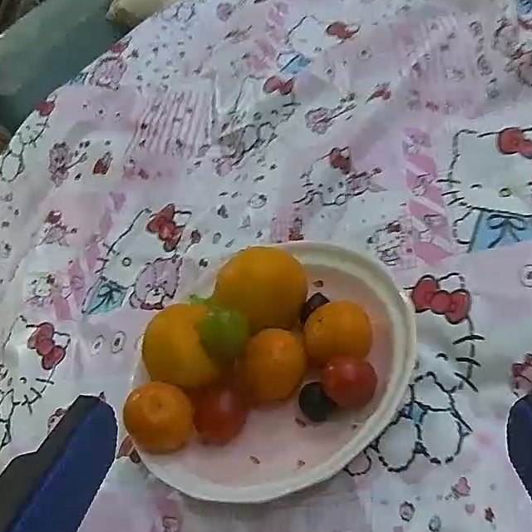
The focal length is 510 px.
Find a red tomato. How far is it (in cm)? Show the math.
Position in the image: (347, 379)
Endpoints: (320, 377), (376, 387)
Apparent size = √((376 - 320)² + (387 - 377)²) = 57 px
Physical size ≈ 3.3 cm
Depth = focal length × physical size / apparent size = 510 × 3.3 / 57 = 29.5 cm
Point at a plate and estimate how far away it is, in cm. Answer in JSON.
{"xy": [278, 458], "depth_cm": 28.7}
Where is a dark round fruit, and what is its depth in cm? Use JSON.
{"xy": [315, 405], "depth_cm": 29.7}
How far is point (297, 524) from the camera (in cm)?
25.3
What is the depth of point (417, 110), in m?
0.462
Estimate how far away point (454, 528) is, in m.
0.220
